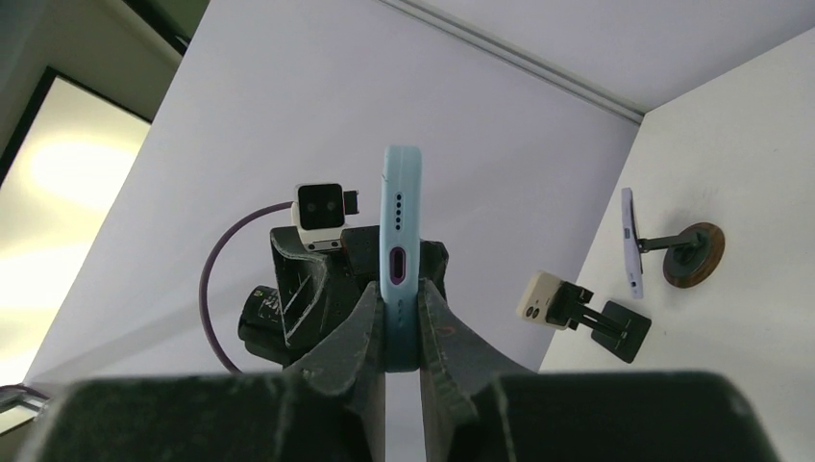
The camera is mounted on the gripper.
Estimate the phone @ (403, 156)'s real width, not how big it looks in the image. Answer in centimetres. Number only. 1.2
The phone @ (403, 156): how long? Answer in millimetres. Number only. 65
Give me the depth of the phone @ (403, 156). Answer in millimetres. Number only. 122
